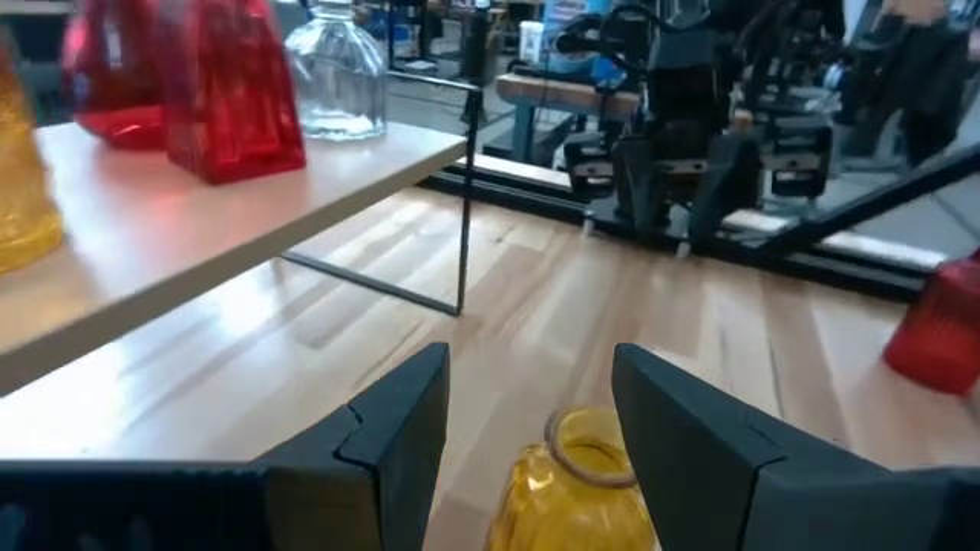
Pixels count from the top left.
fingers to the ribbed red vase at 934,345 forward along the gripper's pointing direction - 24 cm.
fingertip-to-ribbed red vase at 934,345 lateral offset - 33 cm to the right.
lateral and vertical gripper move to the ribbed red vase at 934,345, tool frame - 33 cm to the right, 12 cm down.
